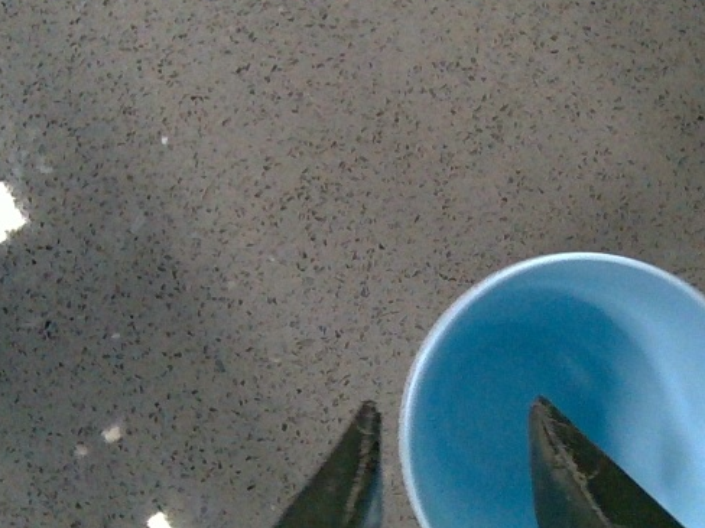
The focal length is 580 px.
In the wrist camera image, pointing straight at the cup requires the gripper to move down.
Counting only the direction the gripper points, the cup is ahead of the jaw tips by 0.041 m.
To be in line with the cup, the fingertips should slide 0.062 m to the right.
